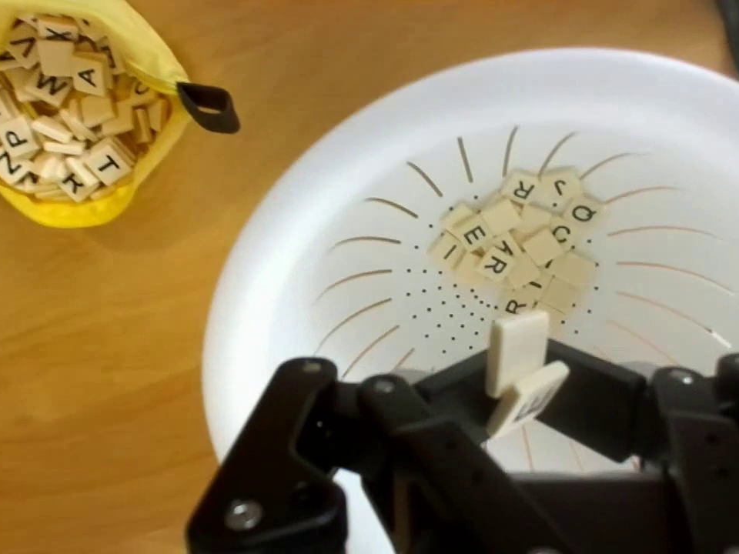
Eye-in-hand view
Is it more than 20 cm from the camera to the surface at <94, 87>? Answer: Yep.
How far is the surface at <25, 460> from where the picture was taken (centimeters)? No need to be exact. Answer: 46 cm.
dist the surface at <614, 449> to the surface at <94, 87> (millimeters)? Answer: 336 mm.
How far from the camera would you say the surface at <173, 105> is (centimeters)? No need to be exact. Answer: 33 cm.
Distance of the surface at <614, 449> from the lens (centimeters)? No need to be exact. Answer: 9 cm.
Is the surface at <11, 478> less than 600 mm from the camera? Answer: Yep.
